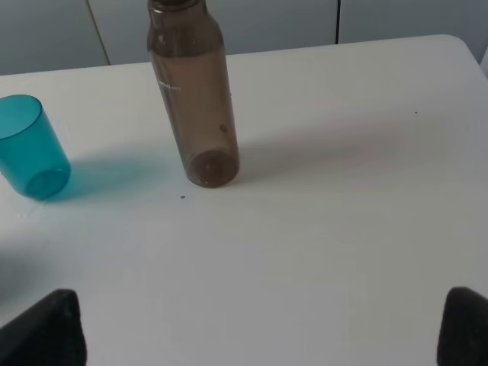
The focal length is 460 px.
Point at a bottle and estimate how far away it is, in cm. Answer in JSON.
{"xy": [194, 99], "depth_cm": 40.0}
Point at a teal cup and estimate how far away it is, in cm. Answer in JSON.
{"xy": [30, 149], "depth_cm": 45.5}
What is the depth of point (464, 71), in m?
0.587
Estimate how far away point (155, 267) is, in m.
0.428
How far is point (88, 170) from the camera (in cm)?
51.5
